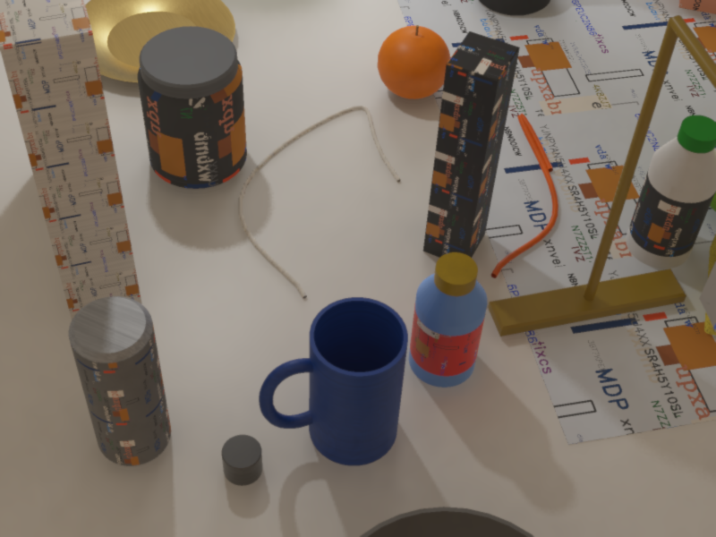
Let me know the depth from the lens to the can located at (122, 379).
0.691m.
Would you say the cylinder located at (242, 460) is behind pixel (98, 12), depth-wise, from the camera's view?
No.
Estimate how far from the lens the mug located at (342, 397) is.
0.718m.
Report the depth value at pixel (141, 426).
0.738m.
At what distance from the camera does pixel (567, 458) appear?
0.793m.
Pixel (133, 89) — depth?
1.042m.
